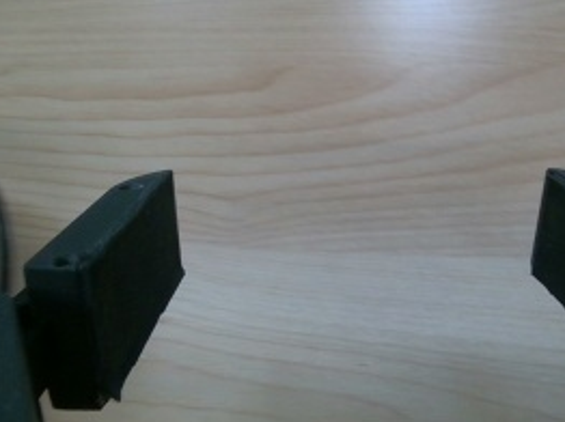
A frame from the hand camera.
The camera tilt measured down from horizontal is 59 degrees.
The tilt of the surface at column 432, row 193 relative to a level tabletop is 0 degrees.
